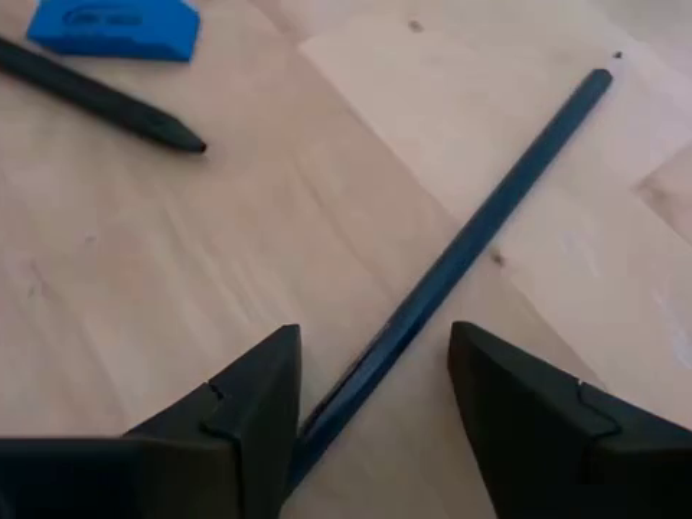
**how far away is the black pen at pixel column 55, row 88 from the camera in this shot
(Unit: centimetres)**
12.8cm

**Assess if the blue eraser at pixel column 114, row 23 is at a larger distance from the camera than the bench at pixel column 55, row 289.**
yes

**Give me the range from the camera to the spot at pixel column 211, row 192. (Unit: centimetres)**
12.0cm

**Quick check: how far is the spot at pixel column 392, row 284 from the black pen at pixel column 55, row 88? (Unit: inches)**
4.3in

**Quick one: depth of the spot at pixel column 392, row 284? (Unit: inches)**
4.4in

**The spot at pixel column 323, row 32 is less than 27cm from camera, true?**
yes

